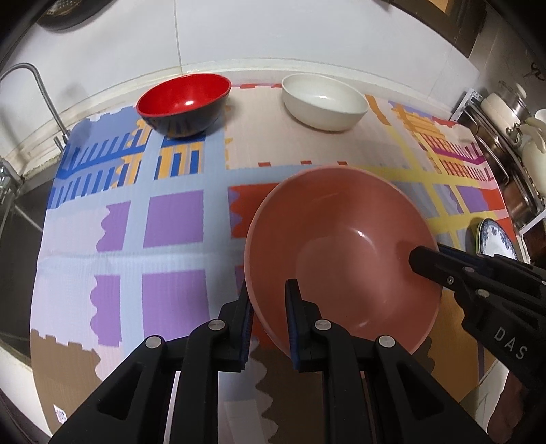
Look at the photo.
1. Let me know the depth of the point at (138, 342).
13.2 centimetres
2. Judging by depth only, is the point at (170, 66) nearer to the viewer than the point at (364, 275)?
Nope
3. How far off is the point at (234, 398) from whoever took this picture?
12.3 centimetres
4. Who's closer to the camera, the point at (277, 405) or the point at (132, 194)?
The point at (277, 405)
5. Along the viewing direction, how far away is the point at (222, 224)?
18.9 centimetres
